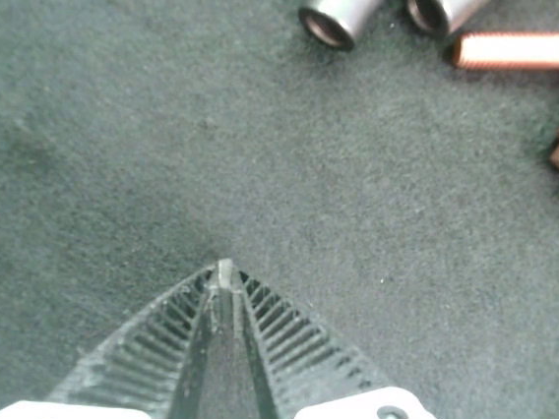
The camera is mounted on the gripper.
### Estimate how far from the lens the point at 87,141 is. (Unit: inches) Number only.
5.8

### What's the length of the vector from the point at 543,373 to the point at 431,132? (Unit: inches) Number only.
3.6

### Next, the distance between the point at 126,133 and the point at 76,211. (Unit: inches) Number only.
1.2

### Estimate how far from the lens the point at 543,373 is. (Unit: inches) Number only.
6.2

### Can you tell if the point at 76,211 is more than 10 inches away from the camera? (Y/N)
N.

